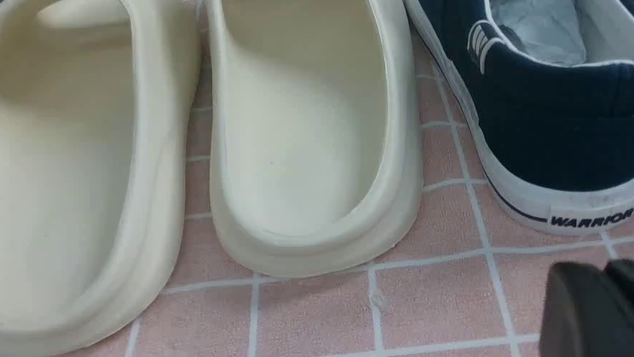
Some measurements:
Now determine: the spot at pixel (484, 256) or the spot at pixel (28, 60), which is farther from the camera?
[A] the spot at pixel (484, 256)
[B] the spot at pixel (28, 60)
[B]
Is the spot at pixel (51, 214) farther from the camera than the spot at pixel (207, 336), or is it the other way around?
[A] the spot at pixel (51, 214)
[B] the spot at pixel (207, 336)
[A]
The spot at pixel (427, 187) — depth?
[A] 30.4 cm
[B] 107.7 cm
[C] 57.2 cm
[A]
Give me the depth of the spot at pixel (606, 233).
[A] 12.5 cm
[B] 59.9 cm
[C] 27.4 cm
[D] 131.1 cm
[C]
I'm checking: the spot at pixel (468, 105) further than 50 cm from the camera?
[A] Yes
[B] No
[B]
